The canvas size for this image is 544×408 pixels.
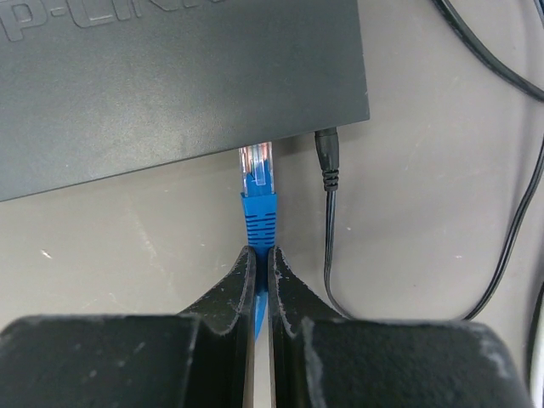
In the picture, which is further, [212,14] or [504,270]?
[504,270]

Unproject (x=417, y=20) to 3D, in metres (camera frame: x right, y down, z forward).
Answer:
(0.057, -0.073, 0.130)

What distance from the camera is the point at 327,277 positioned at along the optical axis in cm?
16.0

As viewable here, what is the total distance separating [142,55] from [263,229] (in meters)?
0.073

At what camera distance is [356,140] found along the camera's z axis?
0.465 ft

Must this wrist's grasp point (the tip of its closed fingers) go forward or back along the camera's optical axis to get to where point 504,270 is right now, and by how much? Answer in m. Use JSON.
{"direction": "forward", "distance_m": 0.024}

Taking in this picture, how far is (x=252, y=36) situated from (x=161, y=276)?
0.106 meters

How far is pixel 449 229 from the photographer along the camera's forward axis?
0.161m

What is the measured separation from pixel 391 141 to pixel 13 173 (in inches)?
5.41

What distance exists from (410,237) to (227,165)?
0.306 ft

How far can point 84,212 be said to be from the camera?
0.136 m

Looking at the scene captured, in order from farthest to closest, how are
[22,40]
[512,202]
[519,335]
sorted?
[519,335], [512,202], [22,40]

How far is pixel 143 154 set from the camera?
10.3cm

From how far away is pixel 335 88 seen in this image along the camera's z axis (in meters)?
0.110

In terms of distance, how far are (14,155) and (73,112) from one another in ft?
0.070

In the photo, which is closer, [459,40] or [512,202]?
[459,40]

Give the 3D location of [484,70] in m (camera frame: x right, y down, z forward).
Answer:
(0.090, -0.058, 0.139)

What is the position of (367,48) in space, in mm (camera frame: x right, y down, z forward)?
(38, -63, 131)

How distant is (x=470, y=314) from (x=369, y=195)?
94 mm

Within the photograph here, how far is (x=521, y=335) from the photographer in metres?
0.188

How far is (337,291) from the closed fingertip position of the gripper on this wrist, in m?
0.044

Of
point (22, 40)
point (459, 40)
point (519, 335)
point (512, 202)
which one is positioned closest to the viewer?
point (22, 40)

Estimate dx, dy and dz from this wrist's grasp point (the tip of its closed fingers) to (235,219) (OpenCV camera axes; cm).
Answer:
(-1.2, -1.5, -0.3)

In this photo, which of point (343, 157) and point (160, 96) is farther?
point (343, 157)

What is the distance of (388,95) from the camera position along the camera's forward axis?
0.137 meters

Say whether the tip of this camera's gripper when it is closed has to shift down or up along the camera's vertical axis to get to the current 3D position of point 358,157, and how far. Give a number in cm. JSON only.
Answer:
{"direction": "up", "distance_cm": 4.1}

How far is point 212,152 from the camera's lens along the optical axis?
108mm
